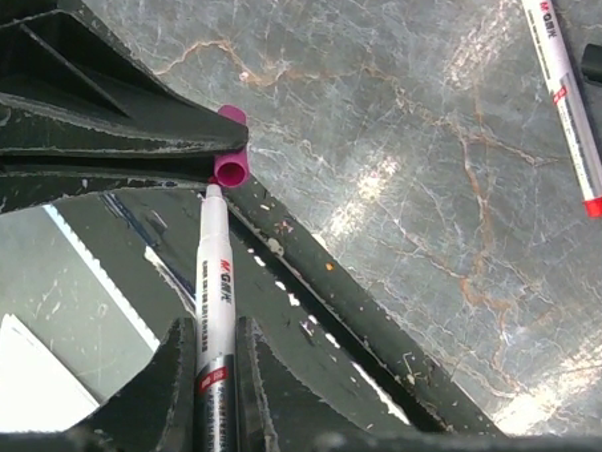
white marker position in the image: x=215, y=299
